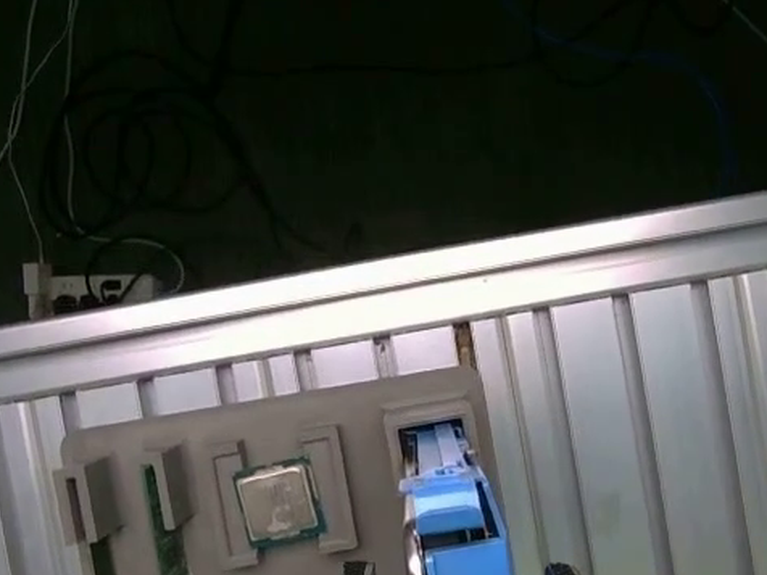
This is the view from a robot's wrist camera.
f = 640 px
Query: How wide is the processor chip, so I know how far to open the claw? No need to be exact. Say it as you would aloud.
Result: Four centimetres
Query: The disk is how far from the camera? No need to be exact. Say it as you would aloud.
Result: Sixteen centimetres
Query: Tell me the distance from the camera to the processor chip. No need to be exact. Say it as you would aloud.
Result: Thirty centimetres
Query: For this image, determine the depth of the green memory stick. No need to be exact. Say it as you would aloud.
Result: Twenty-nine centimetres
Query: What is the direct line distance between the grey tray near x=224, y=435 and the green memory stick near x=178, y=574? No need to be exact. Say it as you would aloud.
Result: Seven centimetres
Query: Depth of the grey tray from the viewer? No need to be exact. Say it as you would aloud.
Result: Thirty-one centimetres
